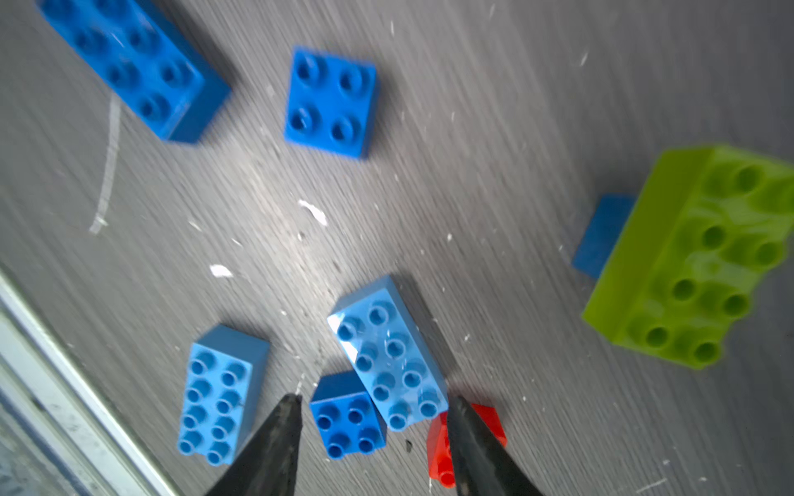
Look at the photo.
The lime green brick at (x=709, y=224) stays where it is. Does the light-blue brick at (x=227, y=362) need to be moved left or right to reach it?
right
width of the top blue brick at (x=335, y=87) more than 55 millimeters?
nope
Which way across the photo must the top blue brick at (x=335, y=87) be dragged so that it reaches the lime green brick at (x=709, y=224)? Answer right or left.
right
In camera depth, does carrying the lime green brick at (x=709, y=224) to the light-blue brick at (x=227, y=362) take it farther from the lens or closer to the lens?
farther
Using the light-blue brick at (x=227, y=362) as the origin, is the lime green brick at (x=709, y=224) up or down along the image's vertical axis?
up
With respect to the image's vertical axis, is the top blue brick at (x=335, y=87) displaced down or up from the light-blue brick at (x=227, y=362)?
up
